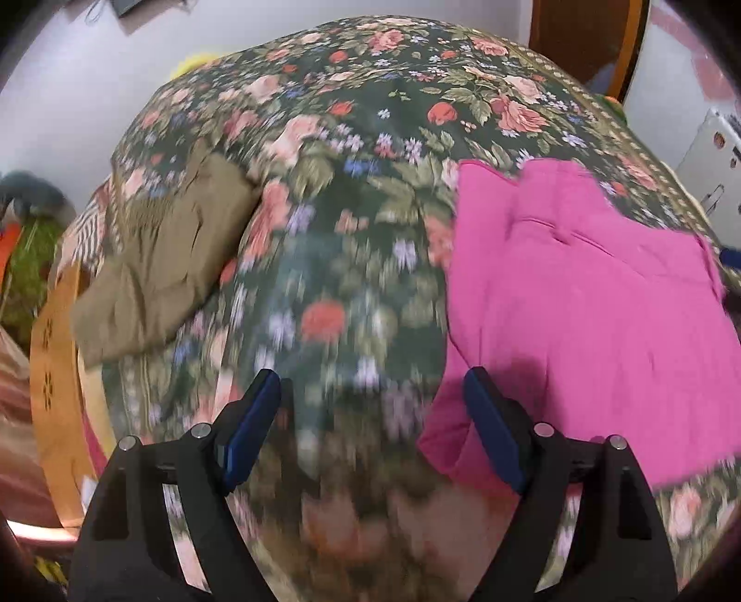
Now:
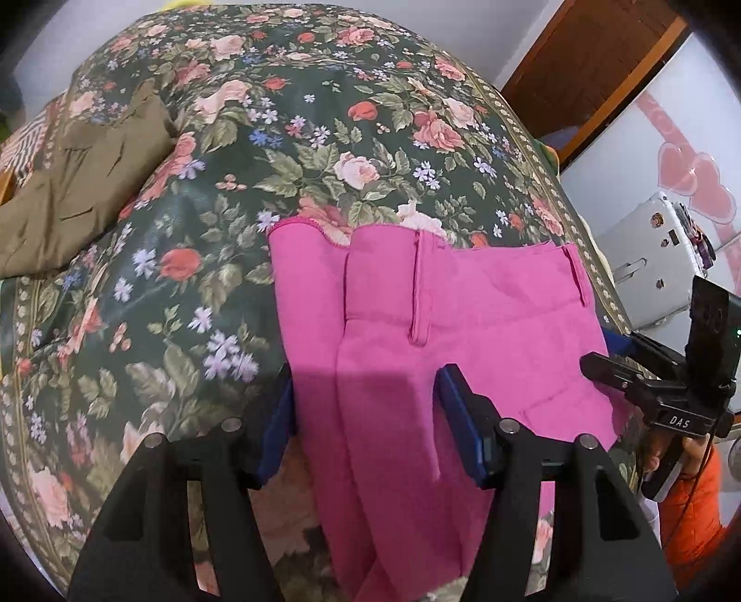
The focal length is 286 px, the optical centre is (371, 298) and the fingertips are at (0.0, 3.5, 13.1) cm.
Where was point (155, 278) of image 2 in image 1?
[299, 340]
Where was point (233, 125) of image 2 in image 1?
[323, 161]
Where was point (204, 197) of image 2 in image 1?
[324, 243]
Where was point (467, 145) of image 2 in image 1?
[548, 120]
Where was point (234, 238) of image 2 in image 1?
[375, 280]
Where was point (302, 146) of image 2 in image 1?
[400, 164]
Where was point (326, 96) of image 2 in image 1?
[398, 107]
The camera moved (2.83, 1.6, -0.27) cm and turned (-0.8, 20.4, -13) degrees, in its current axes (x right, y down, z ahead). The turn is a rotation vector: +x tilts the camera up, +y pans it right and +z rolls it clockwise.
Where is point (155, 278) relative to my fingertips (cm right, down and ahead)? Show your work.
Match in image 1: (299, 340)
Lens distortion: too large to triangulate
Depth ≈ 11.4 cm
Right of the camera ≈ -11.0 cm
Down from the camera ≈ -1.0 cm
Offset = (right, down, depth) - fingertips = (-11.0, -1.0, 11.4) - (0.0, 3.5, 13.1) = (-11.0, -4.5, -1.7) cm
Between the fingers? no
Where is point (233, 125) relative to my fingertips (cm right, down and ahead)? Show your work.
Match in image 1: (323, 161)
Lens distortion: too large to triangulate
Depth ≈ 15.4 cm
Right of the camera ≈ -9.6 cm
Down from the camera ≈ -12.0 cm
Offset = (right, down, depth) - fingertips = (-9.6, -12.0, 15.4) - (0.0, 3.5, 13.1) = (-9.6, -15.5, 2.3) cm
Between the fingers? no
